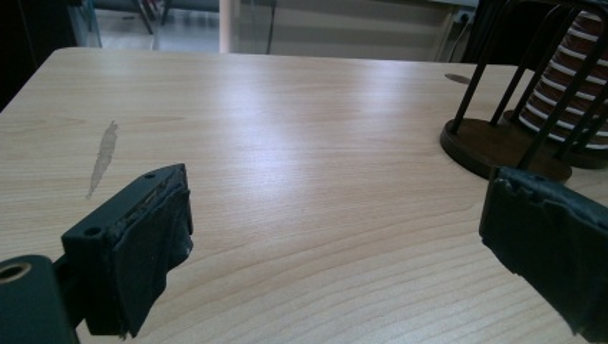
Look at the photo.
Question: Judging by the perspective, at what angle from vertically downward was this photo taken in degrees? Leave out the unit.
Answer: 55

